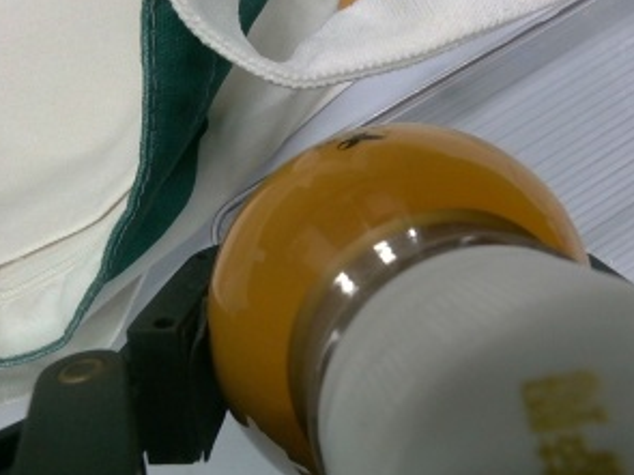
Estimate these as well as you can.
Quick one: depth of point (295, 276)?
8.0 cm

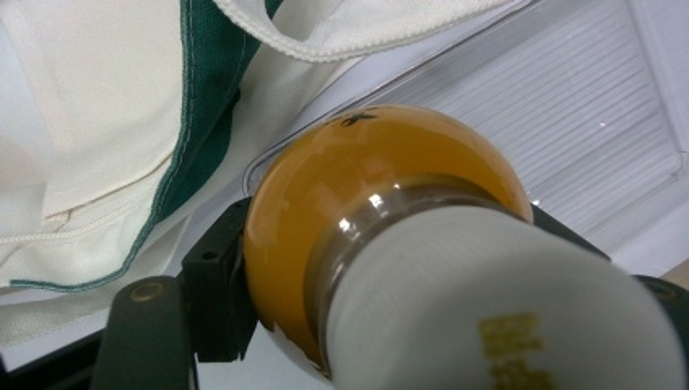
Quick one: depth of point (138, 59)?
17.8 cm

